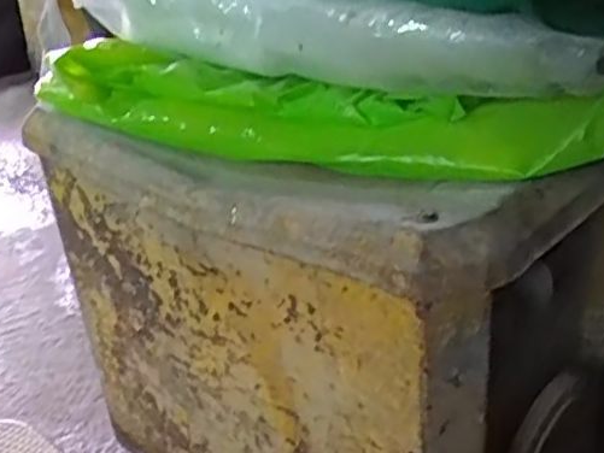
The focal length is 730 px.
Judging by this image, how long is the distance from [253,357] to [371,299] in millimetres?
187

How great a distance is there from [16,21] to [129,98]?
2.240 meters

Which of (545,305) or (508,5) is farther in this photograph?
(545,305)

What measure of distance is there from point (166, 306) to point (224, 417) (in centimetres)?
12.9

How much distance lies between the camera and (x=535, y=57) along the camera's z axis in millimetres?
463

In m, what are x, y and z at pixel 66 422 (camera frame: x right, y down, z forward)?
(-0.360, 0.300, 1.130)

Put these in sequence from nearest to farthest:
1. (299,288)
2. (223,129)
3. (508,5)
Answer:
1. (508,5)
2. (299,288)
3. (223,129)

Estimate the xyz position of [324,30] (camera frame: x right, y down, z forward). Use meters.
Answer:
(0.018, -0.158, 0.592)

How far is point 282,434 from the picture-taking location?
27.35 inches

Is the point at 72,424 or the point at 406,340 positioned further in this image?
the point at 72,424

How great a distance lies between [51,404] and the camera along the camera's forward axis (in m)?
1.165

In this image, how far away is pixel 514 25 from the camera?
46.6 cm

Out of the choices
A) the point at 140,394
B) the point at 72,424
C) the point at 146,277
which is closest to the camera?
the point at 146,277

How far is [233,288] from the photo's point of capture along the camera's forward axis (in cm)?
65.4

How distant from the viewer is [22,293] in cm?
144.0

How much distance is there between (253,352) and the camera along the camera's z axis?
0.674 metres

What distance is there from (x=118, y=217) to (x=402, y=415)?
1.154 ft

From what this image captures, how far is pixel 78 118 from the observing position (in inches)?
29.24

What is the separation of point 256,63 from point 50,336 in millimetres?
808

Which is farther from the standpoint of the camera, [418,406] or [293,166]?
[293,166]

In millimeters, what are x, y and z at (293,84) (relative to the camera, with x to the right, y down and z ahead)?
(-8, -130, 675)

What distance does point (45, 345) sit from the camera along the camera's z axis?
50.84 inches

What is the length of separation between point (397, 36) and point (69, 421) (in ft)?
2.832
